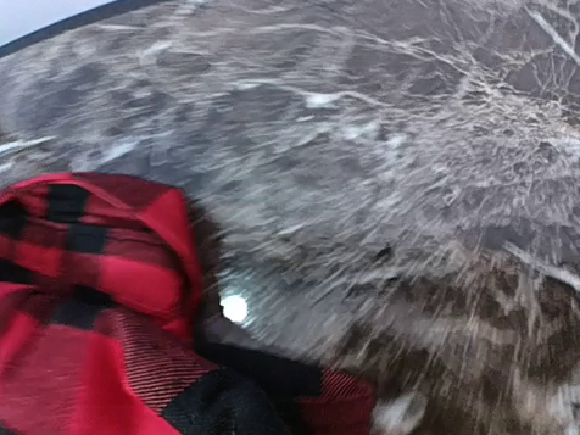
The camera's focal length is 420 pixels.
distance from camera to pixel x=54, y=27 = 23.5 centimeters.
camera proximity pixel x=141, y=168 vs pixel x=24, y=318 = Pixel x=24, y=318.
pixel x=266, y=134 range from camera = 15.1 centimeters.
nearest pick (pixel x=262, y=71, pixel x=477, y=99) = Pixel x=477, y=99.
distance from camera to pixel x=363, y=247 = 12.9 centimeters.
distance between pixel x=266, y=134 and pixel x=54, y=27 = 20.0 centimeters.
